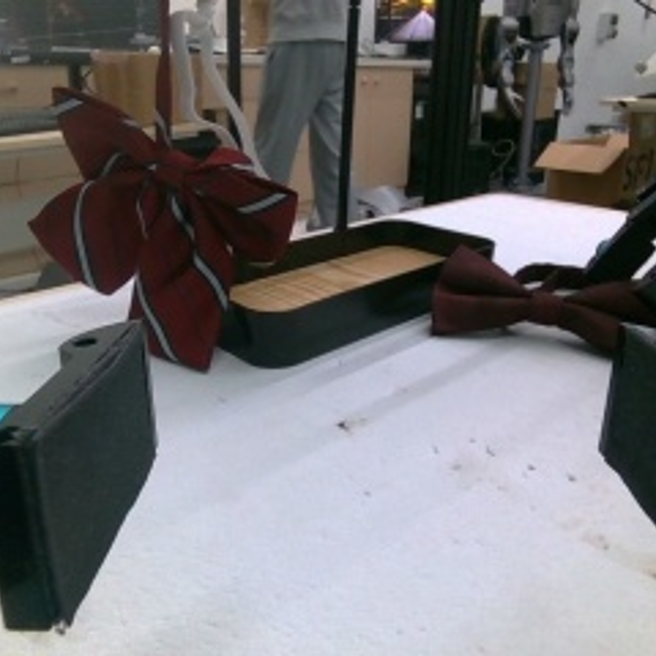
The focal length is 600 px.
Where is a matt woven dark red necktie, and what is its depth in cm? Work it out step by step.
Pixel: (487, 299)
Edges: (436, 291), (651, 308)
Size in the image = √((651 - 436)² + (308 - 291)²) = 216 px
Actual size ≈ 11.2 cm
Distance = focal length · actual size / size in the image = 600 · 11.2 / 216 = 31.1 cm
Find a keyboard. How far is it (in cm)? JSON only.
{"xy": [36, 121], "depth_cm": 149.0}
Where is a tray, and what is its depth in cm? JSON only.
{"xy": [302, 321], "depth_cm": 29.2}
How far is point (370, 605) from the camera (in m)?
0.165
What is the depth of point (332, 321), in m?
0.306
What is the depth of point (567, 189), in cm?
217.3
